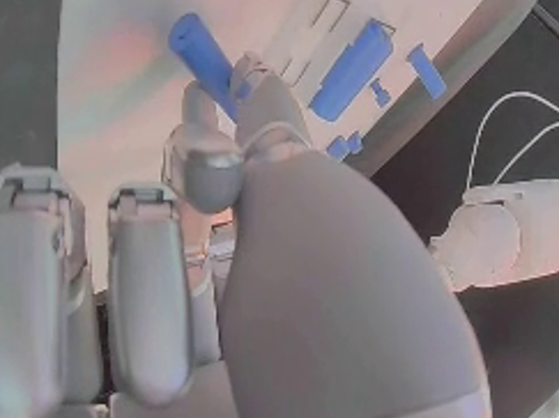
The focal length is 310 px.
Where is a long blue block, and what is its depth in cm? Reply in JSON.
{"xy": [350, 70], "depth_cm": 18.5}
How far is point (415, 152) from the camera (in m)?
0.789
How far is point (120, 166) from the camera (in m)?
0.169
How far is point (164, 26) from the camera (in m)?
0.118
